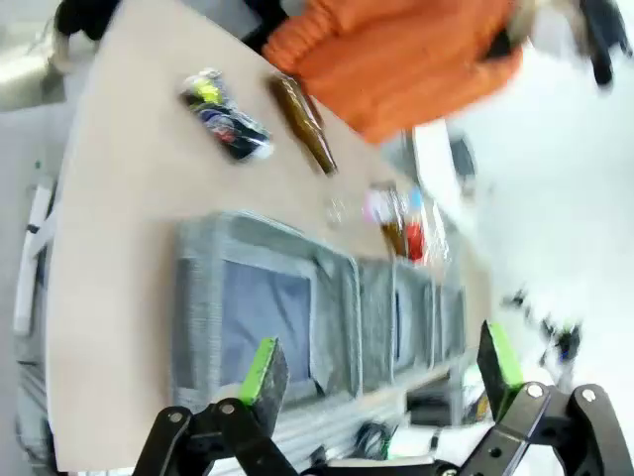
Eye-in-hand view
How far away does the spot at pixel [144, 263] sit from the point where this was shot?
A) 60.6 cm
B) 107.1 cm
C) 34.3 cm
C

Find which of the spot at pixel [403, 433] and the spot at pixel [248, 148] lies farther from the camera.
A) the spot at pixel [403, 433]
B) the spot at pixel [248, 148]
A

how far is it the spot at pixel [403, 433] to the spot at pixel [144, 263]
A) 489.0 cm
B) 167.2 cm
C) 285.9 cm
D) 97.7 cm
D

What distance is the spot at pixel [562, 110] from the camera at?
A) 223.9 cm
B) 27.1 cm
C) 54.7 cm
D) 110.7 cm
A

